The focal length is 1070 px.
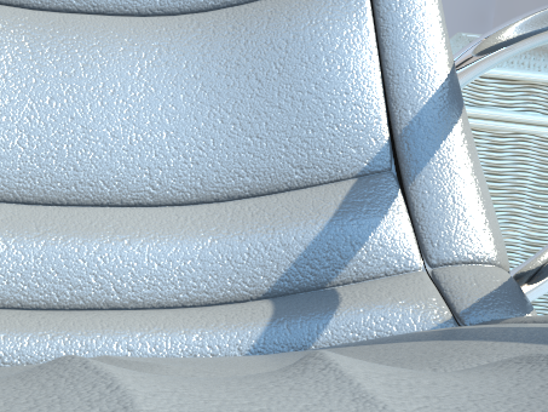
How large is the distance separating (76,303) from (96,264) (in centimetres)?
3

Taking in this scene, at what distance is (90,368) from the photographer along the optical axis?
17.2 inches

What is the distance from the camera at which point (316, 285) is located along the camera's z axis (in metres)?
0.88

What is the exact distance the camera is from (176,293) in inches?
34.0

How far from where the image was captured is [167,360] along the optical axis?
0.68 meters

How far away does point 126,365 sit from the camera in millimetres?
637

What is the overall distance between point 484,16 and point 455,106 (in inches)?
124

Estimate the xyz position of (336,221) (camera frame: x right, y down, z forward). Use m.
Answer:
(0.05, 0.01, 0.90)

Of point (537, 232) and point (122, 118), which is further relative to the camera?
point (537, 232)

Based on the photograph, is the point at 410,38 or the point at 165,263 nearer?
the point at 165,263

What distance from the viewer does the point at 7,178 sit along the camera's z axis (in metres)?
0.88

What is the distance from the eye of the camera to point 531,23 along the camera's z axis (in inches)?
36.4

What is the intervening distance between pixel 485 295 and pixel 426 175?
0.12 metres

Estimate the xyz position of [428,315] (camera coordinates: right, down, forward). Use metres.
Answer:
(0.12, 0.09, 0.85)

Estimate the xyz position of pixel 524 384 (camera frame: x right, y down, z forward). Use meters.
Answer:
(0.11, 0.08, 0.46)

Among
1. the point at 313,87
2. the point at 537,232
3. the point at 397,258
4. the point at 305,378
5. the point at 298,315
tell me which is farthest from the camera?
the point at 537,232

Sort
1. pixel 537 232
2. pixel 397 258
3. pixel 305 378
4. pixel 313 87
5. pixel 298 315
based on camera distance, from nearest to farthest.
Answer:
pixel 305 378 < pixel 298 315 < pixel 397 258 < pixel 313 87 < pixel 537 232

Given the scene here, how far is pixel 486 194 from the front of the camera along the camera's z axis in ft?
3.13

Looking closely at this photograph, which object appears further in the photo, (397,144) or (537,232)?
(537,232)

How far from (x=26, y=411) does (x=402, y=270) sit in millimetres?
545

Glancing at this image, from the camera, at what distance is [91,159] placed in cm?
90

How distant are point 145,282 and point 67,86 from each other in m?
0.19

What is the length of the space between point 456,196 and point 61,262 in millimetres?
341
